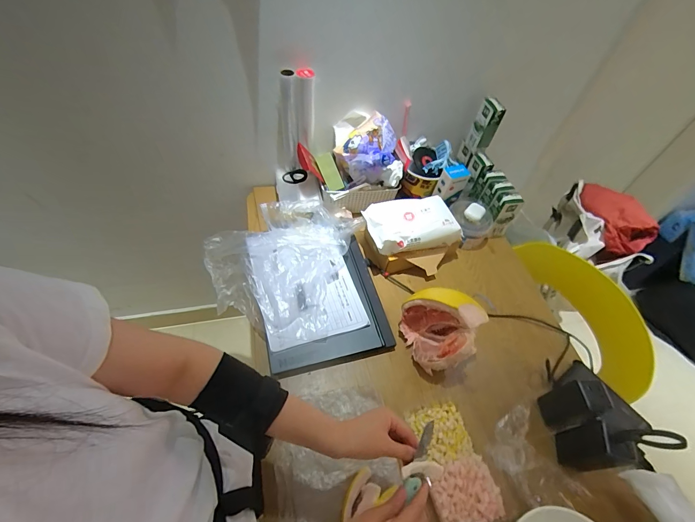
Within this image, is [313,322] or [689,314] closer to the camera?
[313,322]

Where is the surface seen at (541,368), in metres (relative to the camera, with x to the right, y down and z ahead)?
(0.418, 0.232, 0.720)

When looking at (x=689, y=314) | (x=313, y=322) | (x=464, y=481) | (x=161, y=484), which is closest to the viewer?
(x=161, y=484)

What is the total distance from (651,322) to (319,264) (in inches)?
76.27

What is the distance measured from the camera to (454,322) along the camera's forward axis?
630 mm

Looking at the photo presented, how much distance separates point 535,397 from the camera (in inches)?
26.94

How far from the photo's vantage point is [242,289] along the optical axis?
2.464 ft

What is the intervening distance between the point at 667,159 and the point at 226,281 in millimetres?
1858

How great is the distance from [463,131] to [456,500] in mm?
914

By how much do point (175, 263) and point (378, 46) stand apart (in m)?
0.899

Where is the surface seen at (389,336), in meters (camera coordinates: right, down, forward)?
(0.089, 0.160, 0.707)

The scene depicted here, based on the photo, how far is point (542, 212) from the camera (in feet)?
4.544

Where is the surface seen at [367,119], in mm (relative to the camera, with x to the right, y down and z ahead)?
(49, -355, 841)

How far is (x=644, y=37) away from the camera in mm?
907

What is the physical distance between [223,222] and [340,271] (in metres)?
0.486

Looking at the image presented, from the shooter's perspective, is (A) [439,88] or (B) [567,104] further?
(B) [567,104]

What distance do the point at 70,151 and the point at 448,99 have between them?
93.9 cm

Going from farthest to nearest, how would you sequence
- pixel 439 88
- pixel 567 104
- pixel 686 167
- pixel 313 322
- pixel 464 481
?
pixel 686 167, pixel 567 104, pixel 439 88, pixel 313 322, pixel 464 481

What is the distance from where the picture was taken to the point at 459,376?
2.271 feet

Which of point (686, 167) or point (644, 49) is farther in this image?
point (686, 167)

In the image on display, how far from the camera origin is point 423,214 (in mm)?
783

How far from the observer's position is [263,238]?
75.9 cm

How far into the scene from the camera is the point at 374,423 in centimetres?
41.7
